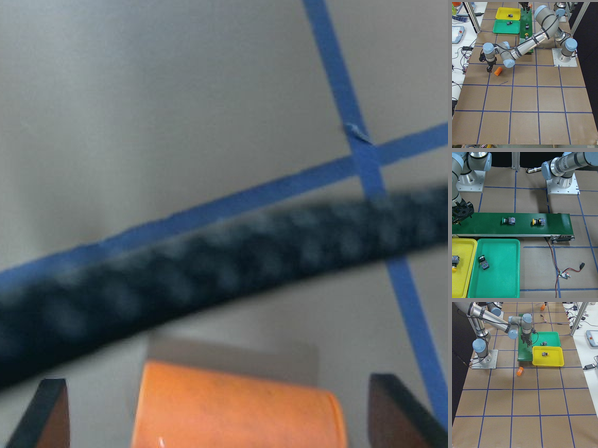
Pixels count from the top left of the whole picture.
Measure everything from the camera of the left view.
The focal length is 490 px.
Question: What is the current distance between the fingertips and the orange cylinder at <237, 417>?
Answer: Distance is 37 mm.

